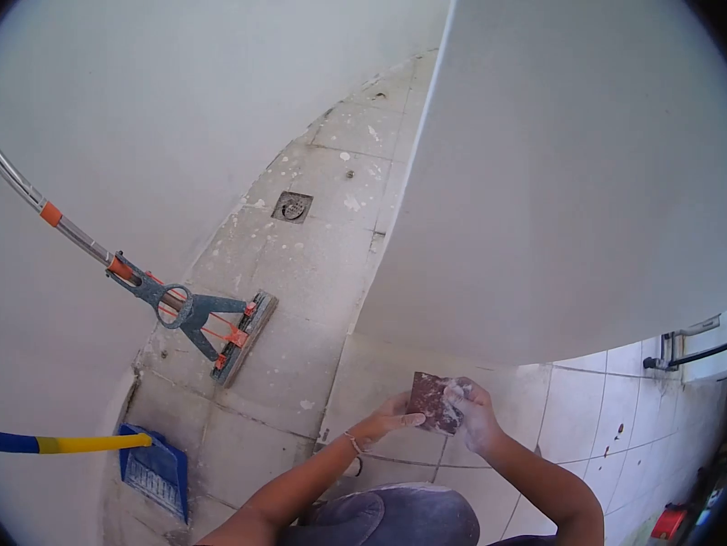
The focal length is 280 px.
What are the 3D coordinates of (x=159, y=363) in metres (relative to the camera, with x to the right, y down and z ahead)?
(-0.611, 0.274, 0.645)

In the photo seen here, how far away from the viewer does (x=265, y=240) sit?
80.0 cm

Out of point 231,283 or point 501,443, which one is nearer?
point 501,443

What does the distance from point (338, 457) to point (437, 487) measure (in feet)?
0.532

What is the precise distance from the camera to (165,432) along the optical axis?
57.3cm

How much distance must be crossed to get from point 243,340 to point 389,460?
464 millimetres

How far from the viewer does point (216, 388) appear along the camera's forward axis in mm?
634

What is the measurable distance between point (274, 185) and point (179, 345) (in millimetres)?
598

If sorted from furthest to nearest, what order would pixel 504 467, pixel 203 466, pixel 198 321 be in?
1. pixel 203 466
2. pixel 198 321
3. pixel 504 467

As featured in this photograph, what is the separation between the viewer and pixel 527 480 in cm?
28.6

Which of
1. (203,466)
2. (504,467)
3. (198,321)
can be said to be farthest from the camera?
(203,466)

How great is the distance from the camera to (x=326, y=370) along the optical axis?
680 millimetres

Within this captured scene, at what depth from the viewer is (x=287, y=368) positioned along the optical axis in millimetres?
672

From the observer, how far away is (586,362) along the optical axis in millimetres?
657

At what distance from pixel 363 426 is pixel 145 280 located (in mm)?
420

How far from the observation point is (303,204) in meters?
0.855

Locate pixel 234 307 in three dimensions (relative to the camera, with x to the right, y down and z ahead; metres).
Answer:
(-0.294, 0.078, 0.589)

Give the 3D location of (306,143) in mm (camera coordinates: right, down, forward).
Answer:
(-209, -487, 956)

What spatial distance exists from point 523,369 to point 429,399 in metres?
0.426

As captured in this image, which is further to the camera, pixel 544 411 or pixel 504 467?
pixel 544 411

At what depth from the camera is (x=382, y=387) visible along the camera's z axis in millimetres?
615

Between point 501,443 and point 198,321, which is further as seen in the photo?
point 198,321

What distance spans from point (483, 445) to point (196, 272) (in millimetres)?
876
